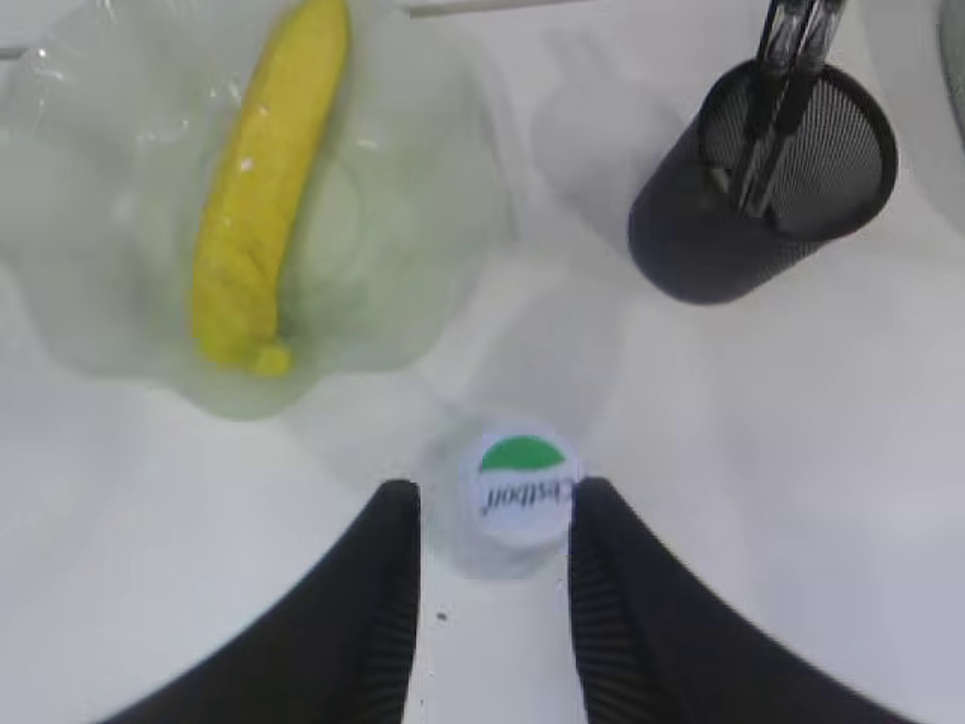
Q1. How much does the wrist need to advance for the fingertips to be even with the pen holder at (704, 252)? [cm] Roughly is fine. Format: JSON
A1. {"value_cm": 22}

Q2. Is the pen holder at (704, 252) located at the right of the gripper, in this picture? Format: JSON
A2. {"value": true}

